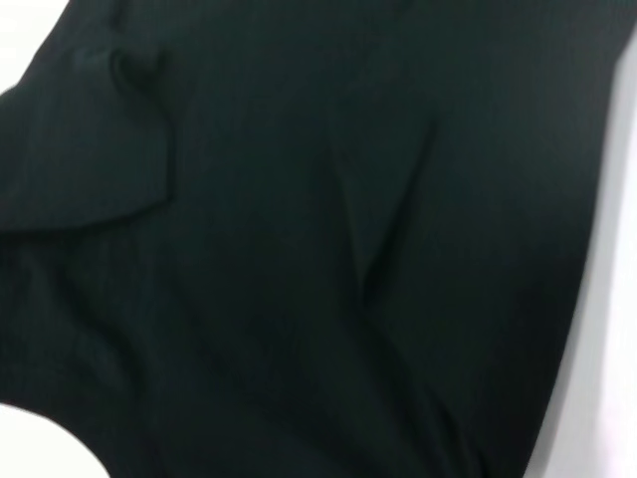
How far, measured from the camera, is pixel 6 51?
0.554 meters
